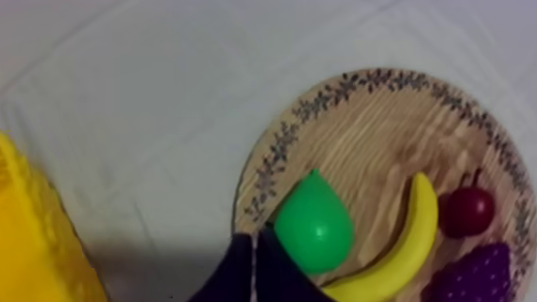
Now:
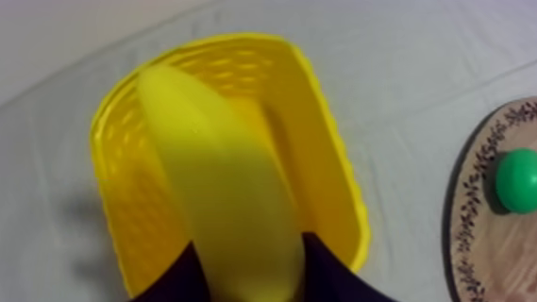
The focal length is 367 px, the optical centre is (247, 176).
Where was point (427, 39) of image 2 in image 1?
[193, 58]
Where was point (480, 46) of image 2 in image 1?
[260, 42]
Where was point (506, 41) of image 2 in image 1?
[296, 24]
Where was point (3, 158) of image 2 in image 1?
out of view
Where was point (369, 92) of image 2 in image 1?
[132, 139]
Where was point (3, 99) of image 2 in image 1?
out of view
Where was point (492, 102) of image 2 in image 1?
[279, 102]
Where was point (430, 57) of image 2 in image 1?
[196, 77]
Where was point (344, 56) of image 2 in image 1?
[106, 109]
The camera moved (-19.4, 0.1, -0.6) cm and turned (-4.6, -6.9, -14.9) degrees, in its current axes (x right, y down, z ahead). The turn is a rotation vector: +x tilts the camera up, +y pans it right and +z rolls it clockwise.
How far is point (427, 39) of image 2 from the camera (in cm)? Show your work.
In image 1: (193, 58)
Lens distortion: too large to triangulate
Estimated depth ≈ 38.1 cm
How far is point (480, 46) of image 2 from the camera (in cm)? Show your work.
In image 1: (260, 42)
Lens distortion: too large to triangulate
Estimated depth ≈ 37.0 cm
